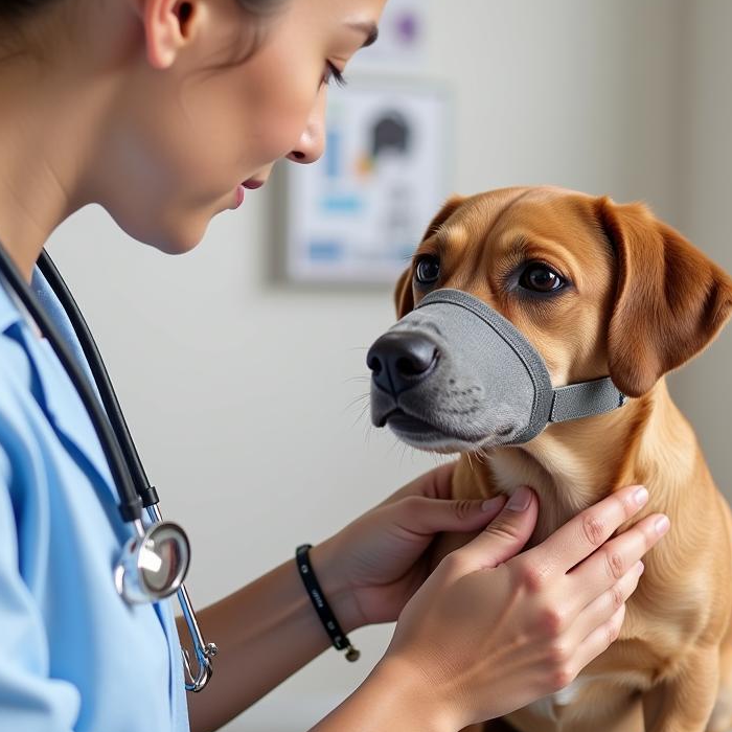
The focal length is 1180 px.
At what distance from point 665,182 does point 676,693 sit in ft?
9.78

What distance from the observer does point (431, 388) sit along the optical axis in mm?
1004

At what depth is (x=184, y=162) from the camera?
0.82 metres

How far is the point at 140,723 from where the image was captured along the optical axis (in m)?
0.76

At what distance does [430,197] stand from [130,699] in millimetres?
2916

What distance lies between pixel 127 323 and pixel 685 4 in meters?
2.10

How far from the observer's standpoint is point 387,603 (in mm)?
1231

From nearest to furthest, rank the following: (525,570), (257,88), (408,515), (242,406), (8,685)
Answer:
(8,685), (257,88), (525,570), (408,515), (242,406)

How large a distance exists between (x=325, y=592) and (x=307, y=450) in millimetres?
2197

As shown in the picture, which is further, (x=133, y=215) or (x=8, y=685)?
(x=133, y=215)

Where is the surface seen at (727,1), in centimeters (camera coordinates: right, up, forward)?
(112, 113, 367)

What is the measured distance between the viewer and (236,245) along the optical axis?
132 inches

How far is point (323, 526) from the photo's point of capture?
345 centimetres

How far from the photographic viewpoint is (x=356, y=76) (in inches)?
133

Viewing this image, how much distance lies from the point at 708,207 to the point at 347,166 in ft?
3.89

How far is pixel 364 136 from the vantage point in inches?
136

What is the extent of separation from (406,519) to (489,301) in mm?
235

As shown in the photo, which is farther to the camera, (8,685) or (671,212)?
(671,212)

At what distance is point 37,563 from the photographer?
27.5 inches

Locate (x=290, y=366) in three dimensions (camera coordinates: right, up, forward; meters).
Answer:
(-0.22, 0.00, 3.42)

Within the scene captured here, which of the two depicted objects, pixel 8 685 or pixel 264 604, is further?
pixel 264 604

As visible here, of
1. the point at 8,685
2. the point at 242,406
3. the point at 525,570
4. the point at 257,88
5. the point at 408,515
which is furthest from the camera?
the point at 242,406

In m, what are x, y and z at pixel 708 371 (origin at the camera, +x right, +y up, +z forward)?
(1.09, -0.02, 3.75)
